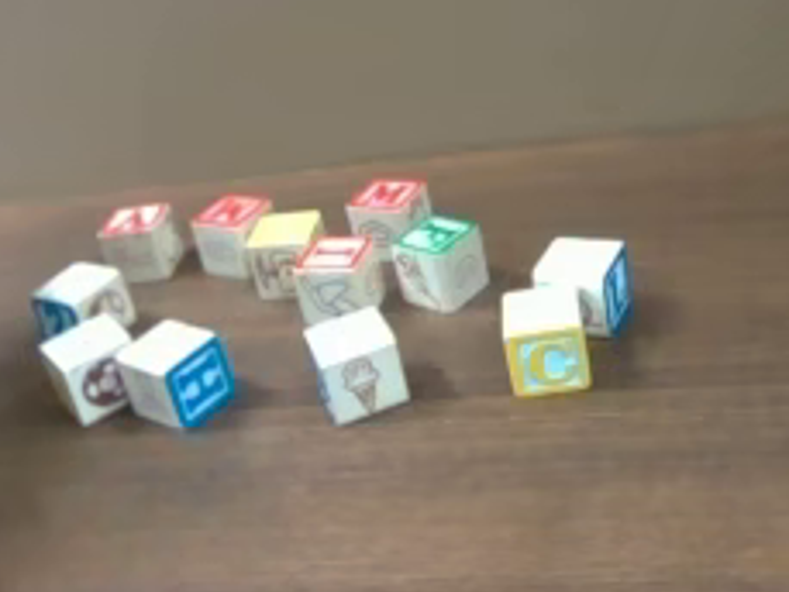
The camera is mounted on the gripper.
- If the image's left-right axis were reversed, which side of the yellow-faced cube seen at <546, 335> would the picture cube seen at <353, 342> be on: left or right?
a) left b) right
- b)
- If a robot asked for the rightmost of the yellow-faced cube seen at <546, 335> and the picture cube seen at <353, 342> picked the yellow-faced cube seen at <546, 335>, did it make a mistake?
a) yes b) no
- b)
